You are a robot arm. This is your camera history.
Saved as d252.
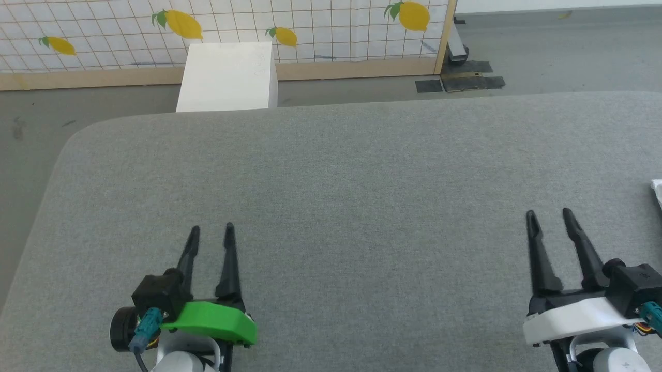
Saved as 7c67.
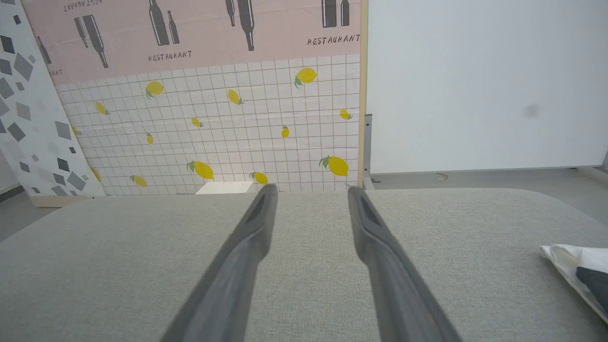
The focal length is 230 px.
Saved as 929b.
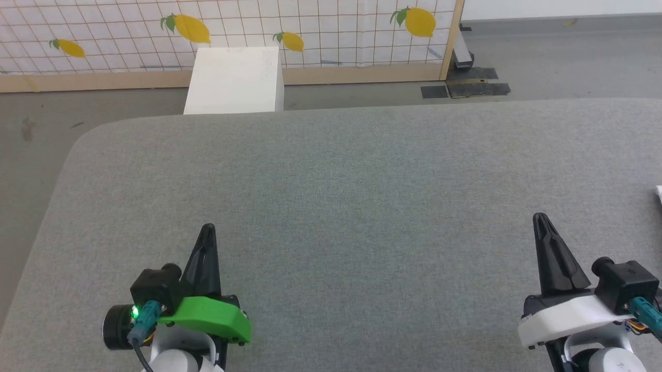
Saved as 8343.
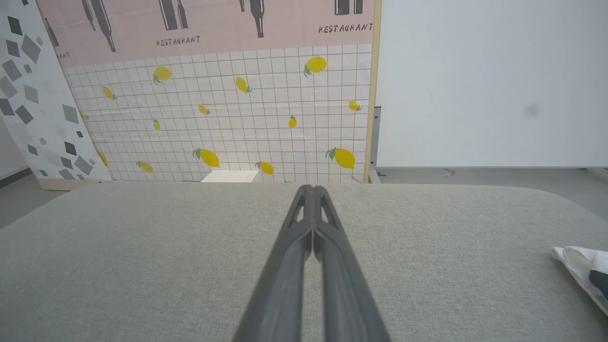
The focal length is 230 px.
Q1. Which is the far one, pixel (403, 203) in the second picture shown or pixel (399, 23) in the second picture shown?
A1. Pixel (399, 23) in the second picture shown

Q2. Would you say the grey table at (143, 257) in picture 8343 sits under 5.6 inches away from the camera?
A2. No

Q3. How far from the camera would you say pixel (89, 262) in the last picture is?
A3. 11.6 inches

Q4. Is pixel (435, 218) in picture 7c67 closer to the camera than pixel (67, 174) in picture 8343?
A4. Yes

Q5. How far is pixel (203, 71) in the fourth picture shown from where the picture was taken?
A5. 34.3 inches

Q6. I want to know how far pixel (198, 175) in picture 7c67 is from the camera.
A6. 41.6 inches

